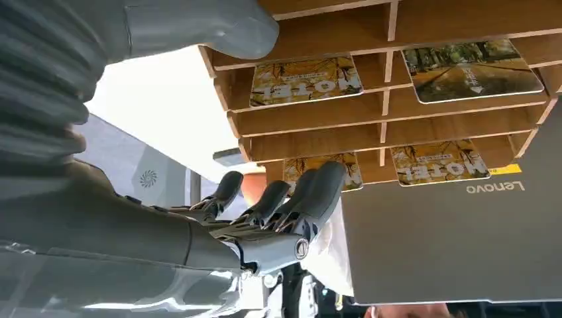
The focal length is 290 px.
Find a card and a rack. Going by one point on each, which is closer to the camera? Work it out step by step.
Card: at (447, 161), depth ≈ 18.2 cm
Rack: at (408, 20), depth ≈ 14.9 cm
Depths: 14.9 < 18.2
Closer to the camera: rack
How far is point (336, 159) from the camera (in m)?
0.20
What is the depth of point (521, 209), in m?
0.30
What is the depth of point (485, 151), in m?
0.21
